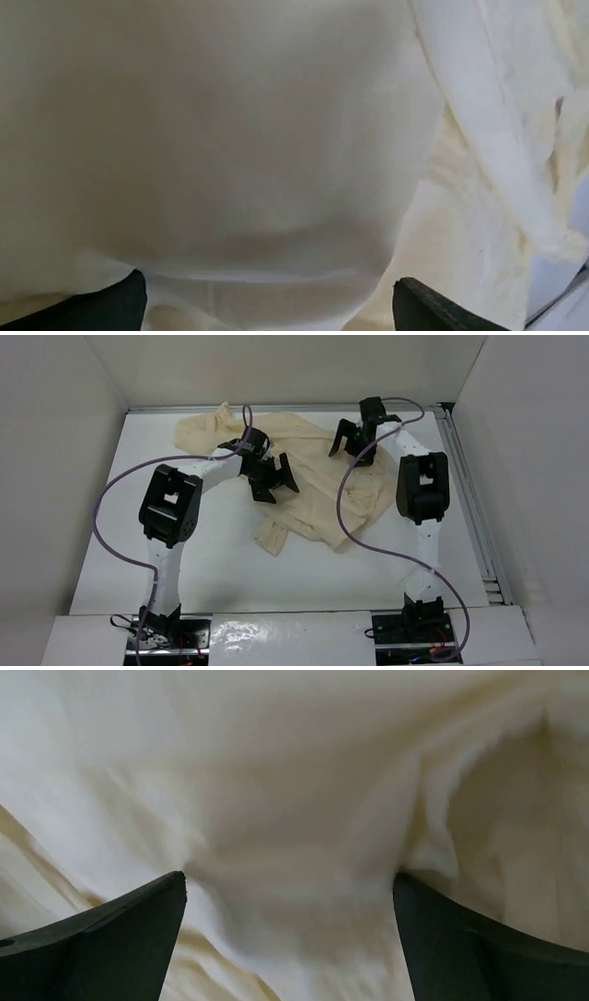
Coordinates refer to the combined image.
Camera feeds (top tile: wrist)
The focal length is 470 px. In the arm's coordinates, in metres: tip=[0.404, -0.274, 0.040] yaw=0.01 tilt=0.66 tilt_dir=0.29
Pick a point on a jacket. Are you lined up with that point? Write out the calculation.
Jacket: at (202, 119)
Going straight down, the gripper lands at: (248, 265)
Error right in the picture ≈ -0.006 m
Error up in the picture ≈ 0.051 m
Picture right, in the arm's axes = (cos(yaw), sin(yaw)) = (cos(0.01), sin(0.01)) = (1.000, 0.010)
Picture up, in the arm's axes = (-sin(yaw), cos(yaw)) = (-0.010, 1.000)
Move = error right * picture right + error up * picture up = -0.006 * (1.000, 0.010) + 0.051 * (-0.010, 1.000) = (-0.007, 0.051) m
Target = tip + move = (0.404, -0.274) + (-0.007, 0.051) = (0.397, -0.223) m
Length of the move = sqrt((-0.007)^2 + 0.051^2) = 0.051 m
Lined up (within 0.02 m)? 0.051 >= 0.02, so no
